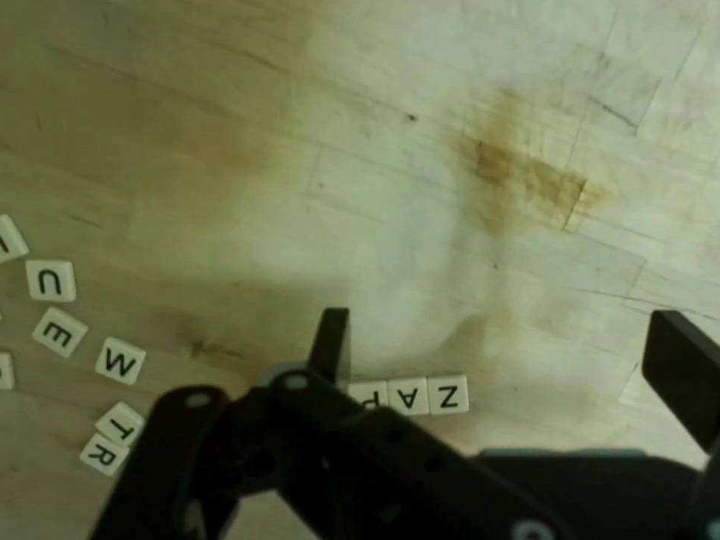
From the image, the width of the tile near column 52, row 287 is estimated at 0.8 inches.
